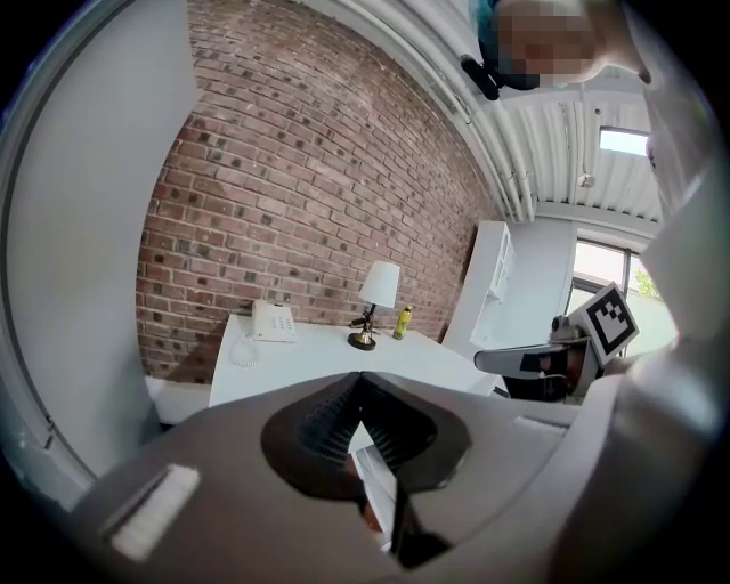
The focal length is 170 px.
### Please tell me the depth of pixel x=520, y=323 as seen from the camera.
219.1cm

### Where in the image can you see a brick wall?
x=307, y=183

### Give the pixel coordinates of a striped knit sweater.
This image doesn't seem to have a striped knit sweater in it.

